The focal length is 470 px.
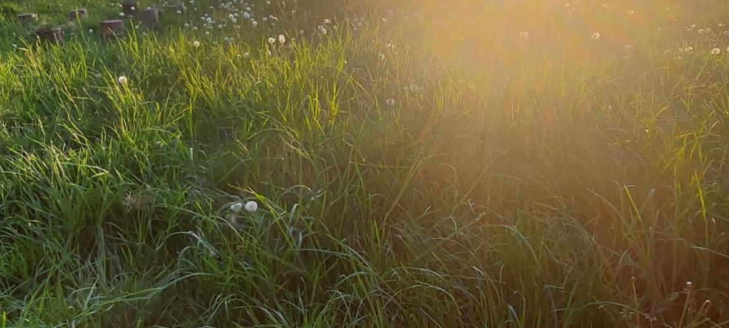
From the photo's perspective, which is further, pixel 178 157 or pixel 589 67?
pixel 589 67

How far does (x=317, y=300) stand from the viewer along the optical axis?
5.08 ft

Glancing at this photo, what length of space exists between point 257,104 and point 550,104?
5.14 ft

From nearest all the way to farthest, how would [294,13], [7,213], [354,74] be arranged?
[7,213] → [354,74] → [294,13]

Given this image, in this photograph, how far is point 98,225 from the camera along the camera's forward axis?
1707 mm

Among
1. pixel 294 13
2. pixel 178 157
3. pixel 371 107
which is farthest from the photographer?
pixel 294 13

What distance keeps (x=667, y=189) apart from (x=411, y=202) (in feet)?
3.11

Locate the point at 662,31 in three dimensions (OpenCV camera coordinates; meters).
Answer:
(2.76, -1.27, 4.84)

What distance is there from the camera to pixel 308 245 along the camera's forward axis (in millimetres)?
1713

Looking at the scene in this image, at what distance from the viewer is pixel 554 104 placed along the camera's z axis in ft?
8.59

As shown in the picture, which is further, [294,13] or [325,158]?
[294,13]

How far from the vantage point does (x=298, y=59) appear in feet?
10.7

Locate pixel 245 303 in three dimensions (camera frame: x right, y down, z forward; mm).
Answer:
(-392, 445, 1489)

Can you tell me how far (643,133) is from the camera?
2339mm

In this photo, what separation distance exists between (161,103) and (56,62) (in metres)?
1.36

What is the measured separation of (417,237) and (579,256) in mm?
498

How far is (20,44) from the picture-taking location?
14.7 feet

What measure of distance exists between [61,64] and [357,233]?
9.38ft

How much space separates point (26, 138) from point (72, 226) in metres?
0.86

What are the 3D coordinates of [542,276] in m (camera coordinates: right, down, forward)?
(0.52, 0.34, 1.54)

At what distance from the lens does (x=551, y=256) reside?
1577 millimetres

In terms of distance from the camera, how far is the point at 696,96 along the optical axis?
297 cm

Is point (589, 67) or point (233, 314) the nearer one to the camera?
point (233, 314)
